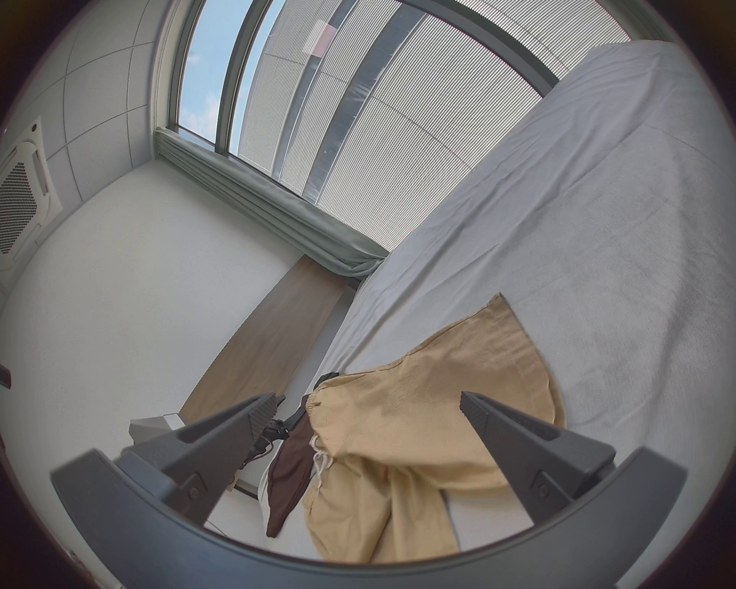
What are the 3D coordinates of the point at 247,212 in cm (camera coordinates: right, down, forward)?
(-89.3, -61.5, 127.2)

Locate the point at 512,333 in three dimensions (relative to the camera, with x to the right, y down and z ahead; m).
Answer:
(0.166, 0.044, 0.194)

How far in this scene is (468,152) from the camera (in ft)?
2.589

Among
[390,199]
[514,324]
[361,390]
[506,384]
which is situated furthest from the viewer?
[390,199]

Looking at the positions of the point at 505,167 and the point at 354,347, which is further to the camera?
the point at 354,347

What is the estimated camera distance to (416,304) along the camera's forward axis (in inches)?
18.85

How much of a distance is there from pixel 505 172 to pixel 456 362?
537 mm

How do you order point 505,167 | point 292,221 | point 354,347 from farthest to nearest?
point 292,221 → point 354,347 → point 505,167

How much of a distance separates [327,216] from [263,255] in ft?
1.766

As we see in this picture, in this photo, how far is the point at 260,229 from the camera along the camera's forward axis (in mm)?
1396

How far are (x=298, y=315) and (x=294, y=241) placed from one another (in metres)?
0.534

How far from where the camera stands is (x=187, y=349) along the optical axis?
0.787m

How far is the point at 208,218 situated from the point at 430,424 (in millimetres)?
1791

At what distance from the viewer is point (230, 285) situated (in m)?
1.079

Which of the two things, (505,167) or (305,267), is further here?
(305,267)

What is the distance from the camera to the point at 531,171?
31.1cm

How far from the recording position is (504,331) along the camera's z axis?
0.675 ft

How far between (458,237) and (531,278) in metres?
0.302

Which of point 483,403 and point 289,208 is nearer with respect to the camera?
point 483,403

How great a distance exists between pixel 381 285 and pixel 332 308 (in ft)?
1.587

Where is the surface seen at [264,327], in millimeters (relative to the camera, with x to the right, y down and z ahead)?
(-580, 180, 1026)

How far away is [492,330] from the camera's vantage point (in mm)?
223

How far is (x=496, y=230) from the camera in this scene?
1.111ft
